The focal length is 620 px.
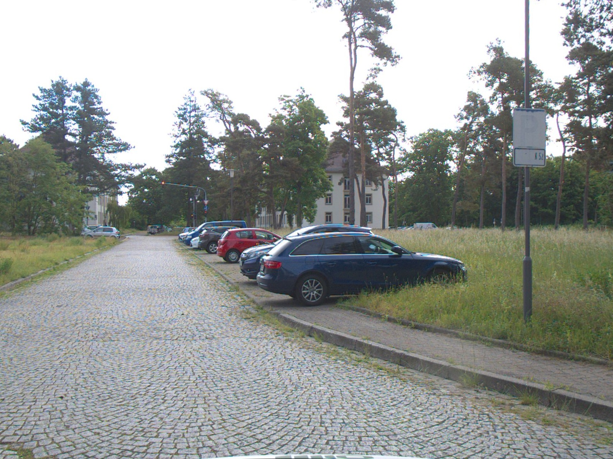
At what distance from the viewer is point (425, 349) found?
7928 mm

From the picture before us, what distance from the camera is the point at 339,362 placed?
7428mm

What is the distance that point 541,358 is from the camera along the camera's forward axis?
731 centimetres

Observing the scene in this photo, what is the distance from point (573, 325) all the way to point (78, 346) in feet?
21.3

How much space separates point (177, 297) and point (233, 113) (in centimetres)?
6078

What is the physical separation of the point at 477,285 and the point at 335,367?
403 centimetres

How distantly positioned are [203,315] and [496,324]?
5500mm

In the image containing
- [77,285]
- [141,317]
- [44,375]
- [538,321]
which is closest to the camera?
[44,375]

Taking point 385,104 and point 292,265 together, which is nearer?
point 292,265

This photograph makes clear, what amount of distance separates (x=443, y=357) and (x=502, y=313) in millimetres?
1817

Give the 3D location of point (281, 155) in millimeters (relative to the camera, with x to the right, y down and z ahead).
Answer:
(-2856, -8082, 70188)

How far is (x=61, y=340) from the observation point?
8.88 m

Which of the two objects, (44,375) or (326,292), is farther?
(326,292)

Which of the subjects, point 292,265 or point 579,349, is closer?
point 579,349

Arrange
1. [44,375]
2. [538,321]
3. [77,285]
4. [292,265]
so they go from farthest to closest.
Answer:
1. [77,285]
2. [292,265]
3. [538,321]
4. [44,375]

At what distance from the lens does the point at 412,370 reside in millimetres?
7150

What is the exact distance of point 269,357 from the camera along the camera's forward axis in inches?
298

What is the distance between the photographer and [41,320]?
1097 centimetres

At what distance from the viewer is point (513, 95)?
213 feet

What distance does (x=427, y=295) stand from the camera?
10696 millimetres

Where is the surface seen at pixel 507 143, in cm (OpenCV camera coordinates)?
(2368, -972, 7344)

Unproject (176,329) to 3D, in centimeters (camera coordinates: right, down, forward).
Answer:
(-203, 150, 961)

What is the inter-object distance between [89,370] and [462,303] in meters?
5.60
